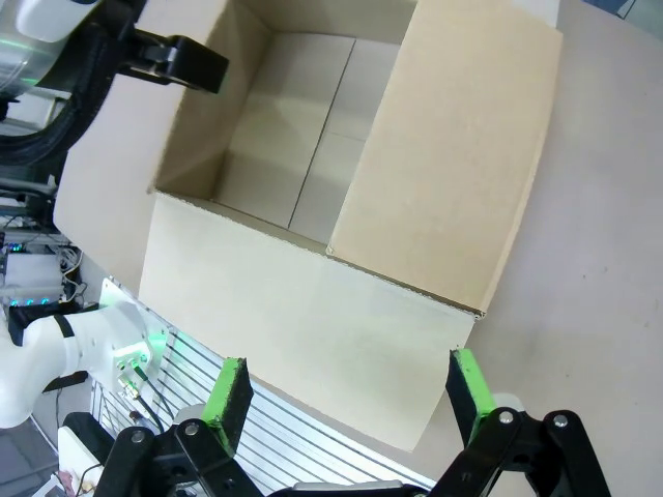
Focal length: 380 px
(1) Next, the distance between the point at column 41, row 49 and the point at column 560, row 324.
a: 0.459 m
b: 0.873 m
c: 1.660 m
d: 3.157 m
Solution: a: 0.459 m
(2) depth check: the point at column 203, row 279 vs the point at column 41, row 49, which is farther
a: the point at column 41, row 49
b: the point at column 203, row 279
Solution: b: the point at column 203, row 279
(3) Give me the depth of the point at column 560, row 324.
a: 0.326 m
b: 0.165 m
Solution: a: 0.326 m
